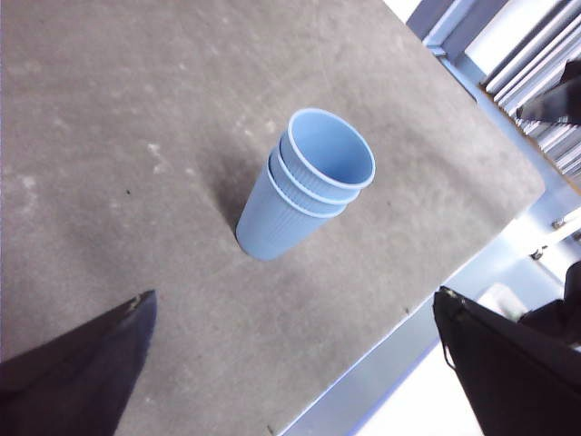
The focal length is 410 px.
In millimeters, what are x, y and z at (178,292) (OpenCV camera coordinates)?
(-105, 65, 364)

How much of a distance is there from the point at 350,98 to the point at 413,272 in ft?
1.08

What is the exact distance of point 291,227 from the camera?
36.6 centimetres

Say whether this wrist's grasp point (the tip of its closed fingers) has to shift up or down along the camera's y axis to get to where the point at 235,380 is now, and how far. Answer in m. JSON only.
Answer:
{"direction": "down", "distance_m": 0.108}

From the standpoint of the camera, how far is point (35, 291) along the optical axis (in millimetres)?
311

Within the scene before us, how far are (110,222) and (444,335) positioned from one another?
12.76 inches

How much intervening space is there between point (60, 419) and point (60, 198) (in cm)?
32.1

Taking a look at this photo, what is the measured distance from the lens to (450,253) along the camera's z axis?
59.2 cm

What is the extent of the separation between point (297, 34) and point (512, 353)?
739 mm

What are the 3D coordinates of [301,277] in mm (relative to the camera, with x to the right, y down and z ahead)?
(5, 63, 439)

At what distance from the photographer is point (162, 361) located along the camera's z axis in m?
0.33

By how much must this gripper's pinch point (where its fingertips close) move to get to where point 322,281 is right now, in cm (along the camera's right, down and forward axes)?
(2.8, 4.2, 31.8)

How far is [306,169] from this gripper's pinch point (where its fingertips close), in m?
0.19

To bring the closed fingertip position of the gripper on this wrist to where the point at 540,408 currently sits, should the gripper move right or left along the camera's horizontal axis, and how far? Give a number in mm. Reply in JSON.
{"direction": "right", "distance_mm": 51}

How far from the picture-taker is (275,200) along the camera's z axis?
34.7cm

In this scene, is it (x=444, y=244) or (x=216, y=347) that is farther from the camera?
(x=444, y=244)

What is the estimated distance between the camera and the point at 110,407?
4.08 inches

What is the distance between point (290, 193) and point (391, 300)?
223 millimetres

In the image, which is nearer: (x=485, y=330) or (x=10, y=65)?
(x=485, y=330)

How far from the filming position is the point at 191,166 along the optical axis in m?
0.45

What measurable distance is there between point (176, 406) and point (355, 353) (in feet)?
0.60

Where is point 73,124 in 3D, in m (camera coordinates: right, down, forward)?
(-0.221, -0.092, 0.408)

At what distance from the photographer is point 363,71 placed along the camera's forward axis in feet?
2.57

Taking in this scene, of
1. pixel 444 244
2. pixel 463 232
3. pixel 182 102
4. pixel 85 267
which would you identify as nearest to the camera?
pixel 85 267

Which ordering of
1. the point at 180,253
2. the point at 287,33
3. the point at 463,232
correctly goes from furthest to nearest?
the point at 287,33, the point at 463,232, the point at 180,253

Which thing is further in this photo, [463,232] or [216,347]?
[463,232]

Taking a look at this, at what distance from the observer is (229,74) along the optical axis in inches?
22.67
